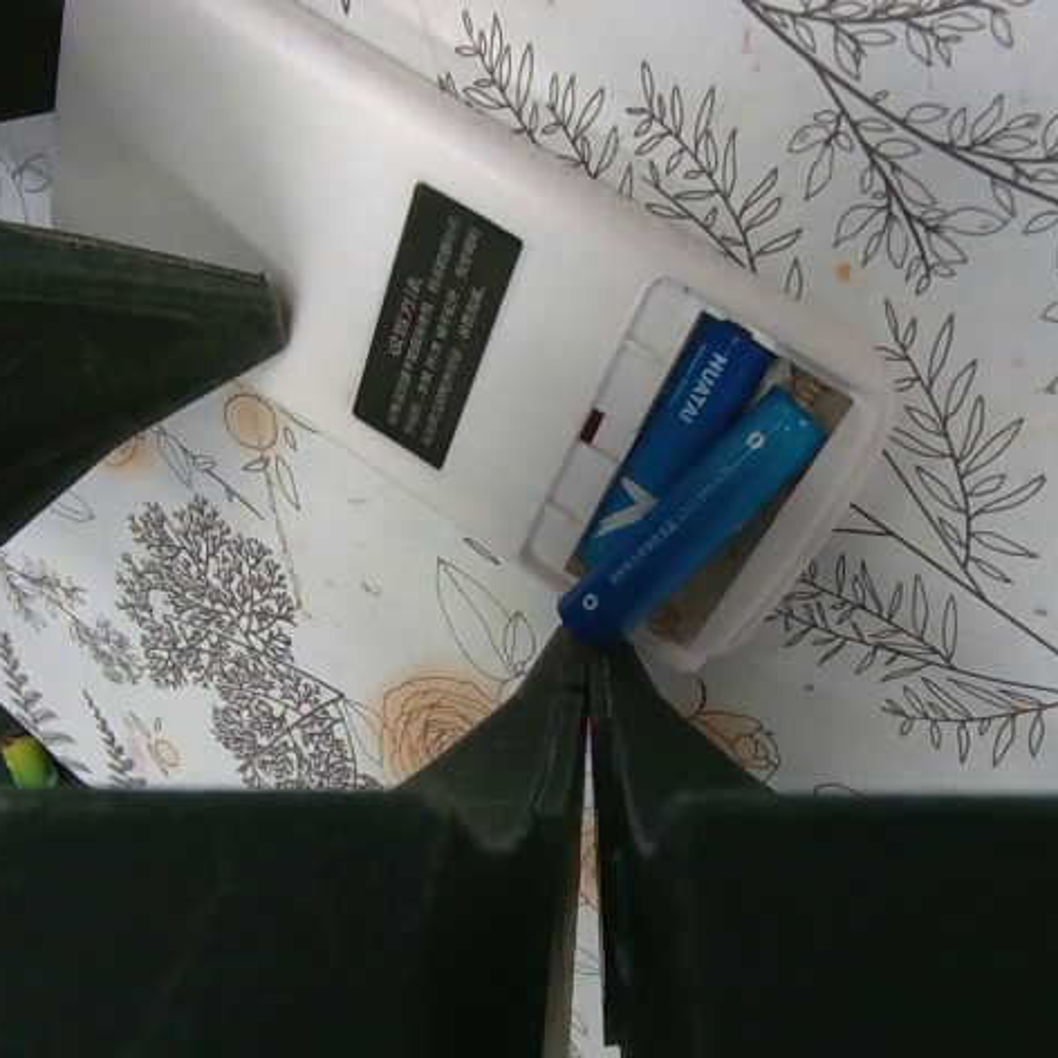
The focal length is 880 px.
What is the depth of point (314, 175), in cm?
12.0
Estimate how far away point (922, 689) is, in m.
0.132
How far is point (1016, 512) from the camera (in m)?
0.118
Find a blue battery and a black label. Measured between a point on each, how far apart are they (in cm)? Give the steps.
Blue battery: at (774, 440), depth ≈ 11.0 cm
Black label: at (456, 256), depth ≈ 11.6 cm
Difference across the image ≈ 4.8 cm
Depth difference = 11.6 − 11.0 = 0.6 cm
Distance = √(difference across the image² + depth difference²) = √(4.8² + 0.6²) = 4.8 cm
